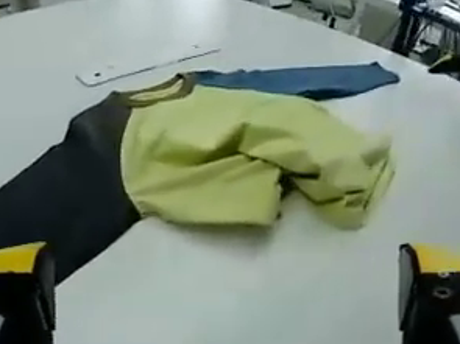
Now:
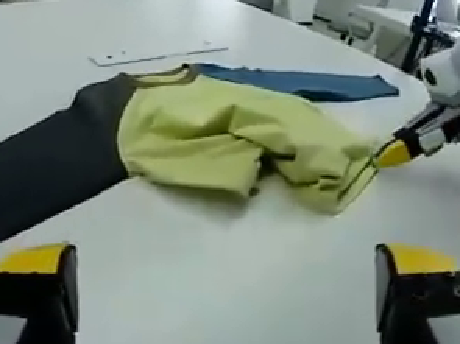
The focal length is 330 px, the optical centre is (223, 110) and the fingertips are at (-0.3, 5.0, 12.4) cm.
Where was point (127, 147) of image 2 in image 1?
[133, 182]
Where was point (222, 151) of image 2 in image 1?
[236, 175]
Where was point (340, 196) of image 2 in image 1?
[364, 208]
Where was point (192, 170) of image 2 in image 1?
[207, 201]
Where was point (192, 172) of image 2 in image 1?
[208, 203]
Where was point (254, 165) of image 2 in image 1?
[275, 190]
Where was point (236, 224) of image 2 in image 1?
[261, 256]
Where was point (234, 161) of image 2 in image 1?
[252, 186]
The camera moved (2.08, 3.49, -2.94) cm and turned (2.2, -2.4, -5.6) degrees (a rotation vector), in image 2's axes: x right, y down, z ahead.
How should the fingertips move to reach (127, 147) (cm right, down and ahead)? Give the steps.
In image 1: (133, 182)
Lens distortion: small
Without the rotation = (133, 182) rotated by (-2.2, 2.4, 5.6) degrees = (140, 186)
Disparity in y = 186 - 147 = 39 px
Pixels from centre = 186 - 110 = 76 px
Depth = (focal length * move down - pixels from centre * move ahead) / disparity = (330 * 3.49 - 76 * (-2.94)) / 39 = (1151.7 - (-223.44)) / 39 = 1375.14 / 39 = 35.3 cm
Right of the camera: about -10.7 cm
Down from the camera: about 4.1 cm
Offset = (right, down, depth) - fingertips = (-10.7, 4.1, 35.3) - (-0.3, 5.0, 12.4) = (-10.4, -0.9, 22.9) cm
Between the fingers? no
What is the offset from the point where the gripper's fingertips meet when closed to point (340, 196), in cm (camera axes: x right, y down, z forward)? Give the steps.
In image 1: (364, 208)
Lens distortion: too large to triangulate
Depth by eye: about 32.6 cm
Right of the camera: about 12.5 cm
Down from the camera: about 9.2 cm
Offset = (right, down, depth) - fingertips = (12.5, 9.2, 32.6) - (-0.3, 5.0, 12.4) = (12.8, 4.2, 20.2) cm
Between the fingers? no
